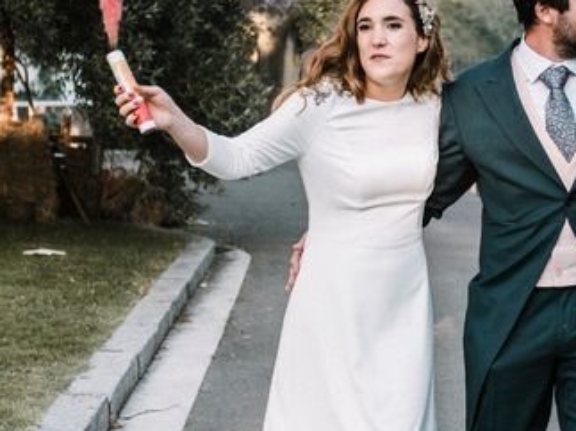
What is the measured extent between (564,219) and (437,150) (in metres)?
0.43

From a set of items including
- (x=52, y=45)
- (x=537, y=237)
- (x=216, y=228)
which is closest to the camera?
(x=537, y=237)

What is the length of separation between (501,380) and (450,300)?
6648 mm

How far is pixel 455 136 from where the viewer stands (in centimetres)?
398

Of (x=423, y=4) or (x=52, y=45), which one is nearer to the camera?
(x=423, y=4)

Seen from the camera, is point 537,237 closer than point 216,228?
Yes

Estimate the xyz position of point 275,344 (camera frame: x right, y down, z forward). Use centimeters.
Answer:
(-7, 80, 872)

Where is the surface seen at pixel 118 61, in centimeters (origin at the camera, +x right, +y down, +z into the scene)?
(-45, -41, 371)

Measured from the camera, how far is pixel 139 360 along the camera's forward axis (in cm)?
776

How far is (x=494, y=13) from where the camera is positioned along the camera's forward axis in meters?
47.8

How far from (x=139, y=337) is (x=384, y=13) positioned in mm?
4508

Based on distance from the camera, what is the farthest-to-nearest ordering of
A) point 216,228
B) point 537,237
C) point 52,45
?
point 216,228 > point 52,45 > point 537,237

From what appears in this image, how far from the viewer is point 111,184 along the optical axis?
47.5 ft

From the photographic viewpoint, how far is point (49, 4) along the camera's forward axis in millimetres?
10992

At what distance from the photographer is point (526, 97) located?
3.93 meters

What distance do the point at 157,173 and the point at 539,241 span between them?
998cm

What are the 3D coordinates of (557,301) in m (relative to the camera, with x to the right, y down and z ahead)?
(0.75, 0.24, 3.84)

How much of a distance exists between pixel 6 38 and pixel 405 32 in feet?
33.6

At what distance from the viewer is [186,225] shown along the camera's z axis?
48.2 ft

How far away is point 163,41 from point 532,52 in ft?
26.1

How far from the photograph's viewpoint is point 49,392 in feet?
21.8

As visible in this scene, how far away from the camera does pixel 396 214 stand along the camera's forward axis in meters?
3.99
